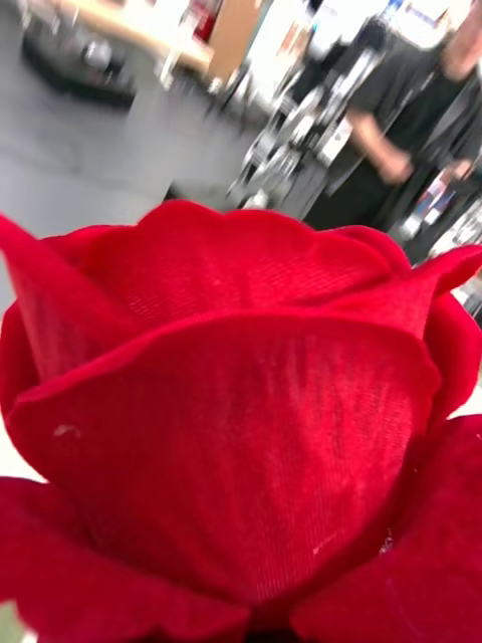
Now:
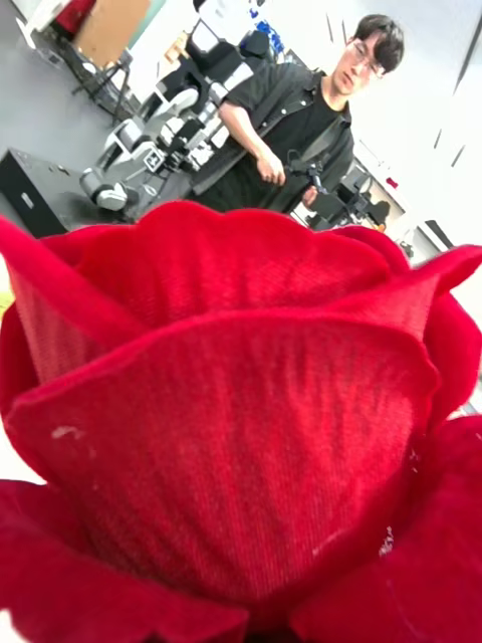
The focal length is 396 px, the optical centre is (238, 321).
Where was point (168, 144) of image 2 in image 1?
[298, 148]
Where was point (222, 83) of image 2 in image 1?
[343, 80]
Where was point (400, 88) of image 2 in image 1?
out of view
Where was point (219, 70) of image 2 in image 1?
[339, 67]
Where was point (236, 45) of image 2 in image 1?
[352, 40]
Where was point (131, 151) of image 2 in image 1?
[266, 162]
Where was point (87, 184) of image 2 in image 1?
[233, 198]
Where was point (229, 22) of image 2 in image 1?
[344, 18]
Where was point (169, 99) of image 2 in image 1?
[295, 107]
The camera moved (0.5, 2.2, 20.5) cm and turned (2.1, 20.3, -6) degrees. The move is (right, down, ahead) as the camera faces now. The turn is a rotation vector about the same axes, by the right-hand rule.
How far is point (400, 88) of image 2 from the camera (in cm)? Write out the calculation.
In image 1: out of view, so can't triangulate
Depth by eye ≈ 423.7 cm
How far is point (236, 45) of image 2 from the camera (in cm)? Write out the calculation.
In image 1: (352, 40)
Lens distortion: too large to triangulate
Depth by eye ≈ 179.4 cm
